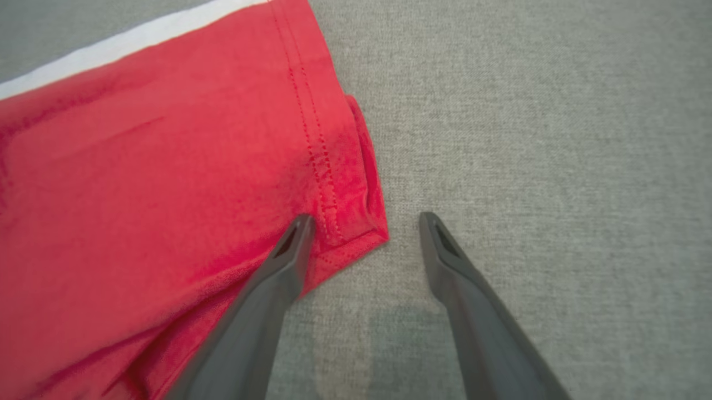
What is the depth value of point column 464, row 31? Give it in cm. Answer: 13.7 cm
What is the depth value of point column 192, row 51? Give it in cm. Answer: 12.5 cm
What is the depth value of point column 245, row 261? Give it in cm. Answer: 9.5 cm
